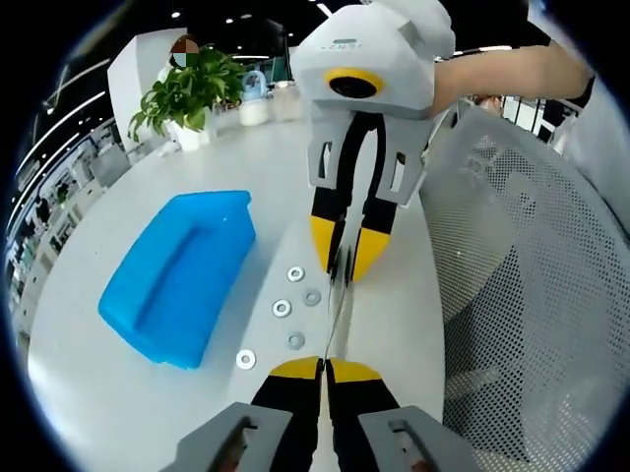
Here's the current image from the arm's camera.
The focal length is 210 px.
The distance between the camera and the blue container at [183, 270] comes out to 19.3 cm.
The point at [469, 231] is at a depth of 19.0 cm.
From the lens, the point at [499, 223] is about 15.6 cm away.
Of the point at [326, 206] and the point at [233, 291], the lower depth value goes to the point at [326, 206].
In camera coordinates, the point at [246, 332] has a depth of 15.3 cm.
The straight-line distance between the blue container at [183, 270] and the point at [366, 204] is 20.2 cm.
